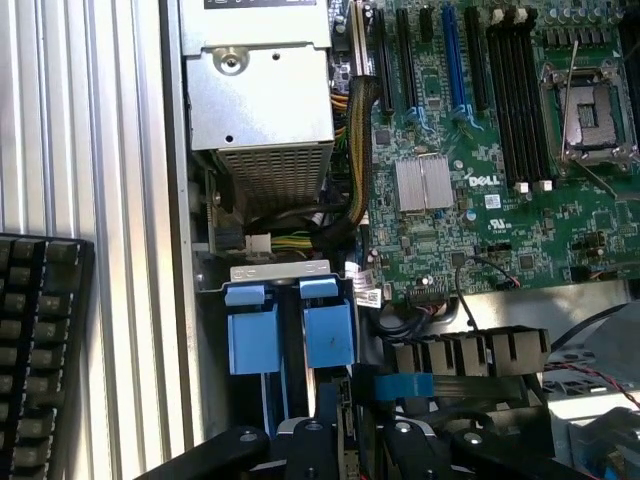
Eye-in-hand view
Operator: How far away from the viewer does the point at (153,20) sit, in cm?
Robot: It's roughly 34.5 cm from the lens.
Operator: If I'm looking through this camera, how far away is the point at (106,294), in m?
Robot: The depth is 0.321 m.
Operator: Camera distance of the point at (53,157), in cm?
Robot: The depth is 32.7 cm.
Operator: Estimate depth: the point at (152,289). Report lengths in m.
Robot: 0.324 m, roughly.
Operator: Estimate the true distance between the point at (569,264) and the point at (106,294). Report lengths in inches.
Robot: Around 15.1 in, point to point.
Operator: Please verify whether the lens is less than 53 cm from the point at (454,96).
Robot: yes
